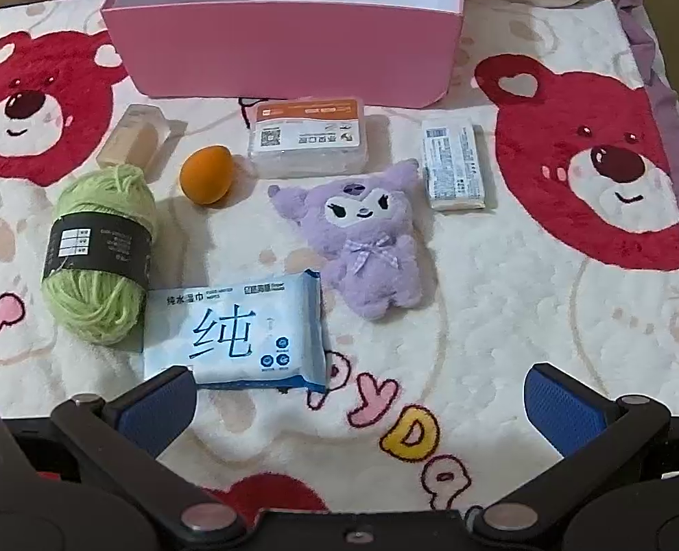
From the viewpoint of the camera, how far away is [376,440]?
30.9 centimetres

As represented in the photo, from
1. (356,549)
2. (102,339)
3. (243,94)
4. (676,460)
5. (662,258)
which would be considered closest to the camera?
(356,549)

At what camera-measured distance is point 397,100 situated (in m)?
0.407

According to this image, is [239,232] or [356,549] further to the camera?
[239,232]

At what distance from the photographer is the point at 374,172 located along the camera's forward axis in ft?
1.281

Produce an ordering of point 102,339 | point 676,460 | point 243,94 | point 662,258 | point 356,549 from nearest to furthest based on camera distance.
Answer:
point 356,549 → point 676,460 → point 102,339 → point 662,258 → point 243,94

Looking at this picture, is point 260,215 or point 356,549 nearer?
point 356,549

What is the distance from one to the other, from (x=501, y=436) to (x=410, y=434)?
0.195 ft

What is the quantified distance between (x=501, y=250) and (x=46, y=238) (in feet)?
1.161

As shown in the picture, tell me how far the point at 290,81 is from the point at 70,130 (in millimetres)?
215

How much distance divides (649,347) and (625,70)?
285 millimetres

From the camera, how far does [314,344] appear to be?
332mm

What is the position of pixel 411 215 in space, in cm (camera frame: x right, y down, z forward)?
(5.1, -4.2, 35.9)

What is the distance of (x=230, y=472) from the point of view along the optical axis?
0.301 meters

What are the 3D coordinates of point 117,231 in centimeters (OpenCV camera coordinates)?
(-14.3, -2.8, 30.8)

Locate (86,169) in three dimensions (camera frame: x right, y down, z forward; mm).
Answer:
(-221, -90, 400)

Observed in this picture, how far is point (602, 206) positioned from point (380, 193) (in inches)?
7.08

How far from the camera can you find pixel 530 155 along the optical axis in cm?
38.8

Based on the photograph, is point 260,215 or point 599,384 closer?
point 599,384

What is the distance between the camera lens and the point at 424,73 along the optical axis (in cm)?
37.3

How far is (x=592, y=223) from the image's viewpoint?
0.360 m

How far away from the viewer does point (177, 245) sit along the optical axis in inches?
14.52

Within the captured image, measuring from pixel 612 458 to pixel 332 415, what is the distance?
0.852ft
